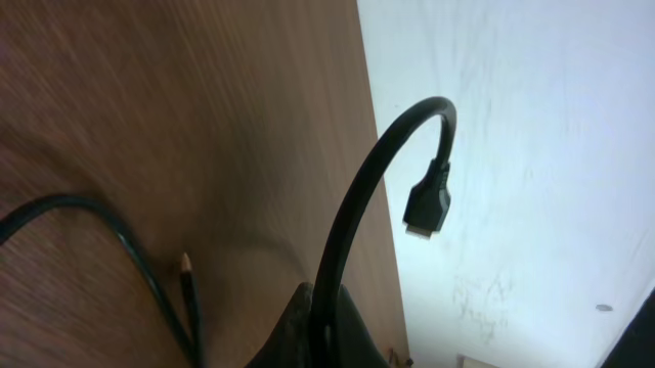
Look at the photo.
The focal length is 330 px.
farther from viewpoint the surface at column 360, row 24 vs the surface at column 553, row 15: the surface at column 360, row 24
measured depth of the surface at column 194, row 116: 20.6 cm
the surface at column 230, row 210 distance from lens: 24.4 cm
lens-to-surface at column 241, row 170 distance: 24.8 cm
nearer the camera, the surface at column 151, row 69 or the surface at column 415, row 168: the surface at column 151, row 69
